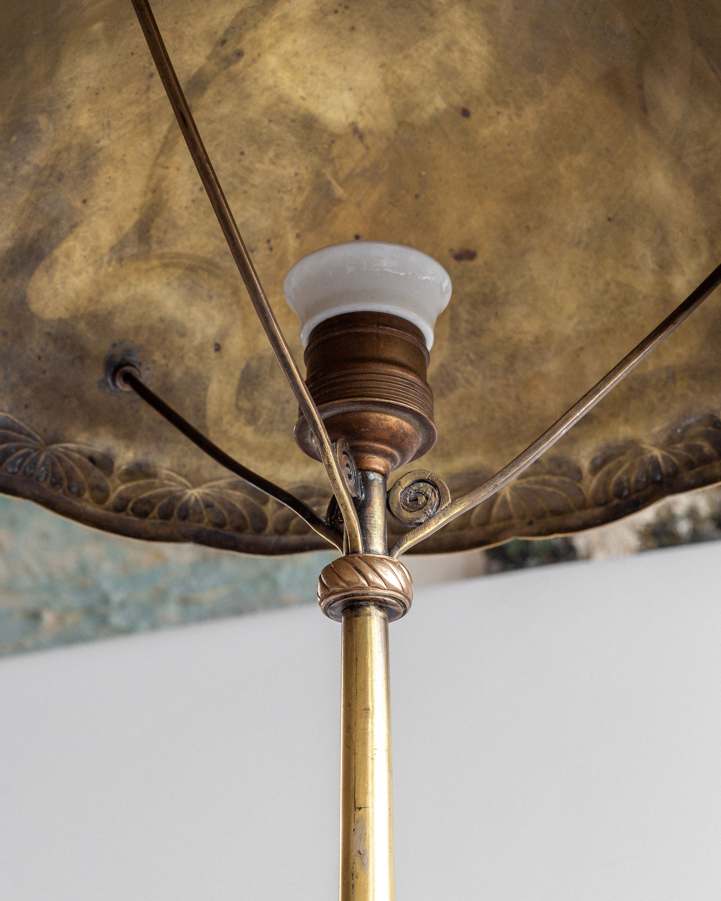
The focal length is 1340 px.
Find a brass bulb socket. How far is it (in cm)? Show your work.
Pixel: (370, 389)
Opposite edges: (349, 313), (392, 469)
Size in pixels = √((392 - 349)² + (469 - 313)²) = 162 px
Physical size ≈ 4.8 cm
Distance = focal length · physical size / size in pixels = 1340 · 4.8 / 162 = 39.7 cm
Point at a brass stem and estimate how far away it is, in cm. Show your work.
Pixel: (373, 513)
Opposite edges: (371, 472), (375, 553)
Size in pixels = √((375 - 371)² + (553 - 472)²) = 81 px
Physical size ≈ 2.4 cm
Distance = focal length · physical size / size in pixels = 1340 · 2.4 / 81 = 39.7 cm
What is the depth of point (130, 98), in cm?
43.3
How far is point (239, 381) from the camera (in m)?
0.495
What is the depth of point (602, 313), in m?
0.472
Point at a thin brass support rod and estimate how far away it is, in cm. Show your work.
Pixel: (225, 457)
Opposite edges: (117, 374), (341, 543)
Size in pixels = √((341 - 117)² + (543 - 374)²) = 281 px
Physical size ≈ 9.4 cm
Distance = focal length · physical size / size in pixels = 1340 · 9.4 / 281 = 44.8 cm
